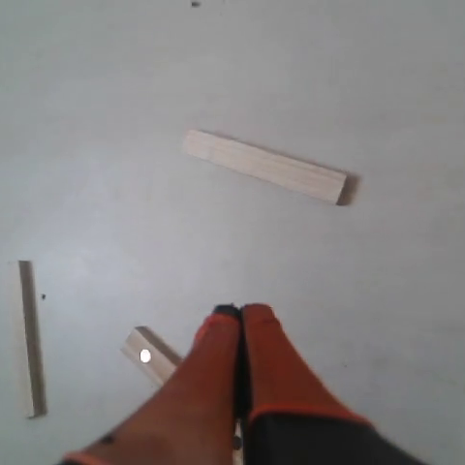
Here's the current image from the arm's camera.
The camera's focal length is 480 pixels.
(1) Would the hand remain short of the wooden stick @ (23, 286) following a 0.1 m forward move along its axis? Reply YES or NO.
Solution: YES.
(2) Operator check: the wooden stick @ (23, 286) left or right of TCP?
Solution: Left.
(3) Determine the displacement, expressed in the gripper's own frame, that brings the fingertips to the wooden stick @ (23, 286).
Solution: 0.164 m to the left, 0.108 m down and 0.222 m forward.
